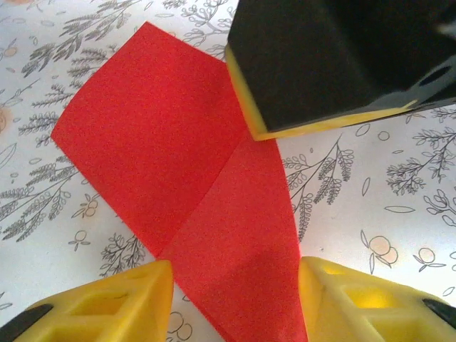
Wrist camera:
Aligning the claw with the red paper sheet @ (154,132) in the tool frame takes 1.7in to the left and 1.0in up.
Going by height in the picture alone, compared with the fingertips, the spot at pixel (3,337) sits lower.
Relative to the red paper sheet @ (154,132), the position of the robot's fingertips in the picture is lower.
